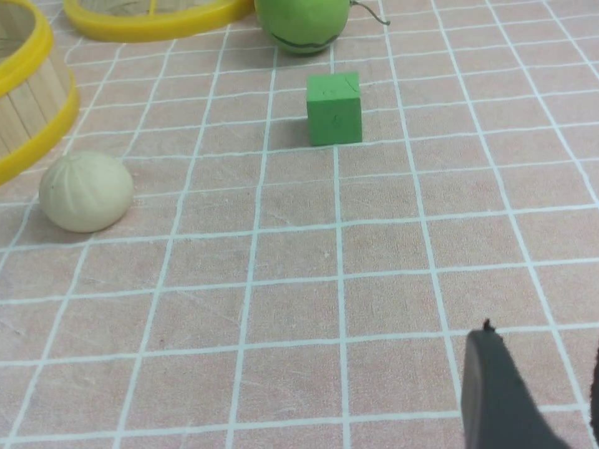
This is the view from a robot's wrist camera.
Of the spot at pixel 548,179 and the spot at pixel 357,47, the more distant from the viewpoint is the spot at pixel 357,47.
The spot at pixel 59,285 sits 12.4 inches from the camera.
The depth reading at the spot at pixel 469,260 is 11.4 inches.
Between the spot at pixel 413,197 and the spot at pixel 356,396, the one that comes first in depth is the spot at pixel 356,396.
